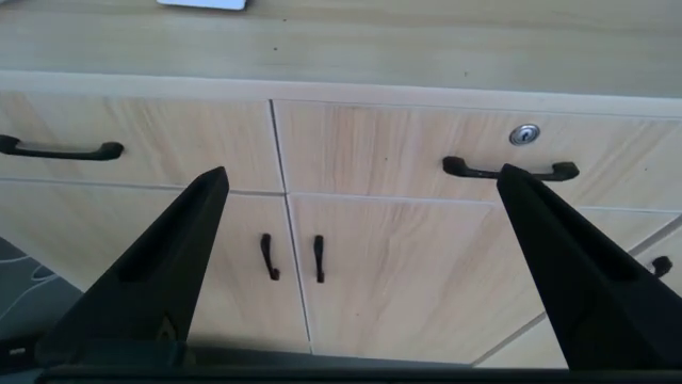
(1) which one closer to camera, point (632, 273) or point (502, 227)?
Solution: point (632, 273)
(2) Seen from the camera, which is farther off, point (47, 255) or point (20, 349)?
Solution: point (20, 349)
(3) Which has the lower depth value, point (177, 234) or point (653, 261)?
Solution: point (177, 234)
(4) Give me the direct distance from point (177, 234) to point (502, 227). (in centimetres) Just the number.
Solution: 35.5
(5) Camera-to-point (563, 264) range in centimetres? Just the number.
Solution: 8.7
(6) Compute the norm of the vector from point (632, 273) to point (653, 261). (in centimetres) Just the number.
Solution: 47.3
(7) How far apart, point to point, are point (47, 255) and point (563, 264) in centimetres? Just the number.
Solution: 63.6
